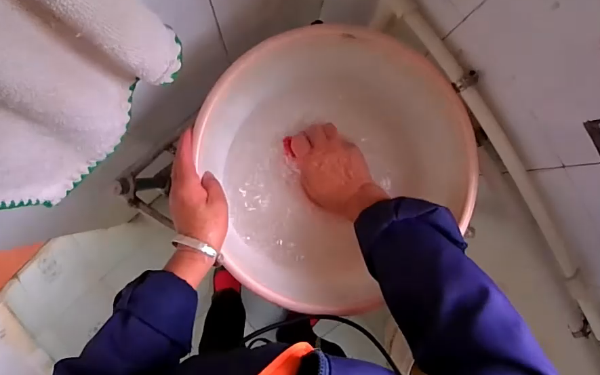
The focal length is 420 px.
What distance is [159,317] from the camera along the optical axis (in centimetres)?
37.2

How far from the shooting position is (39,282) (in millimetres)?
1227

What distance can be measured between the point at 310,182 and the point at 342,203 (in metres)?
0.05

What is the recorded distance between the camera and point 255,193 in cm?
54.6

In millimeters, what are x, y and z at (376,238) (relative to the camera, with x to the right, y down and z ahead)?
(83, 56, 449)

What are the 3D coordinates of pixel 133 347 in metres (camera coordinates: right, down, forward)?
(-0.160, 0.151, 0.357)

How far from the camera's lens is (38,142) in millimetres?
288

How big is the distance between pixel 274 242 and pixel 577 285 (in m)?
0.42

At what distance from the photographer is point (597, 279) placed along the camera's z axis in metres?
0.45

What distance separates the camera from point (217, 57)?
618 mm

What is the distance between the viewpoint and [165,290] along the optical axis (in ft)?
1.27

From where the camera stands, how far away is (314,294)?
0.50 metres

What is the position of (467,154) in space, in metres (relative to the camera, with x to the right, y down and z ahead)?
(0.198, -0.041, 0.468)

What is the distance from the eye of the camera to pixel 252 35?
25.67 inches
